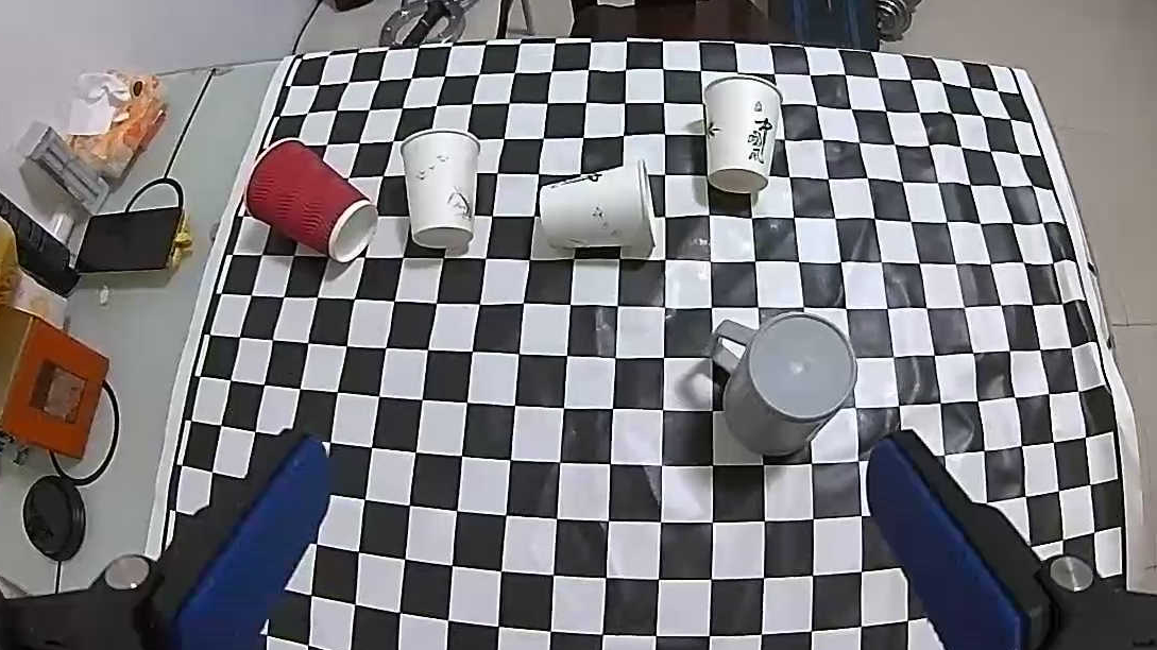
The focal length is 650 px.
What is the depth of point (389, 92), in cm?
62.5
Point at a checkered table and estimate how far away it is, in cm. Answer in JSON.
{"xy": [538, 533], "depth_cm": 42.4}
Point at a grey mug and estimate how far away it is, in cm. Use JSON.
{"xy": [787, 381], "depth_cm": 37.3}
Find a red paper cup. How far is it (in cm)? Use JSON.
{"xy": [309, 199], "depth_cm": 49.1}
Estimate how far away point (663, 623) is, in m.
0.388
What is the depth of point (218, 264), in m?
0.540
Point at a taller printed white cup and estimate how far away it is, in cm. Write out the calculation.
Location: (742, 132)
Edge pixels: (743, 74), (743, 194)
Span in pixels = 194 − 74 = 120 px
Actual span ≈ 10.0 cm
Depth = focal length × actual span ÷ span in pixels = 650 × 10.0 ÷ 120 = 54.2 cm
